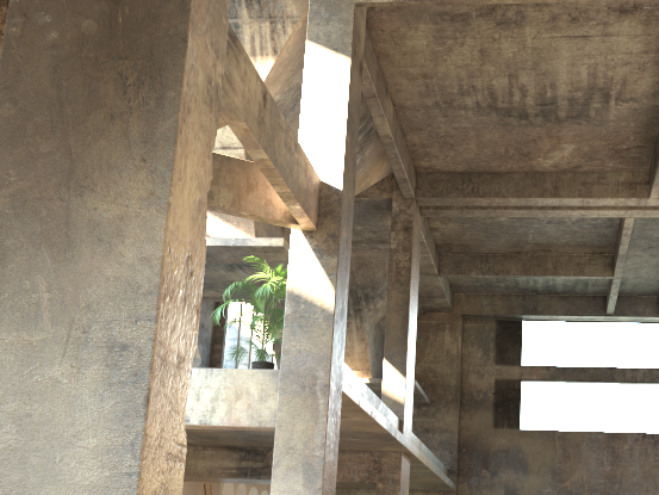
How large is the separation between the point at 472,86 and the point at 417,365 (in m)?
13.3

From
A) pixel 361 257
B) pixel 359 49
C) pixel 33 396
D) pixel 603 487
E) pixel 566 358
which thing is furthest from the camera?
pixel 566 358

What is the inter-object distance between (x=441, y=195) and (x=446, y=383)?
941cm

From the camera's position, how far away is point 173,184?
5.75 m

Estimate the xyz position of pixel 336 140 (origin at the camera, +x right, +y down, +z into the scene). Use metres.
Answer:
(0.10, -1.33, 13.22)

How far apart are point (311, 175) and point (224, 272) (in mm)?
4607

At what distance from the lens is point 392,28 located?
15445 mm

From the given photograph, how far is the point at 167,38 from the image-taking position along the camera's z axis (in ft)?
19.7

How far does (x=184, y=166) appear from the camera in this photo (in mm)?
5908

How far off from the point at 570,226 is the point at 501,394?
707 centimetres

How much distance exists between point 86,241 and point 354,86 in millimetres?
8382

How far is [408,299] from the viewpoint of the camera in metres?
20.0

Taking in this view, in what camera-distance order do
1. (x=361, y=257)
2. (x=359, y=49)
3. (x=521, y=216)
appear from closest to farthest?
1. (x=359, y=49)
2. (x=521, y=216)
3. (x=361, y=257)

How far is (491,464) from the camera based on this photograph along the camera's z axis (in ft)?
91.7

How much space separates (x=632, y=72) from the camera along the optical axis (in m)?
16.1

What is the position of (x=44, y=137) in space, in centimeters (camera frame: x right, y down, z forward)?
(-155, -59, 598)

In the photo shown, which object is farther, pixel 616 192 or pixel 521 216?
pixel 521 216

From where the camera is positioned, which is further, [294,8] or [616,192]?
[616,192]

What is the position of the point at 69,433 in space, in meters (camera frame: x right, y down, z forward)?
(-1.31, 0.95, 5.42)

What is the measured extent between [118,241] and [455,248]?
20041 millimetres

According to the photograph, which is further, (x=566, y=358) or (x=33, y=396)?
(x=566, y=358)

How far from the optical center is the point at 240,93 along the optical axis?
985 centimetres

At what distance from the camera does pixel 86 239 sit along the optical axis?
18.8 feet
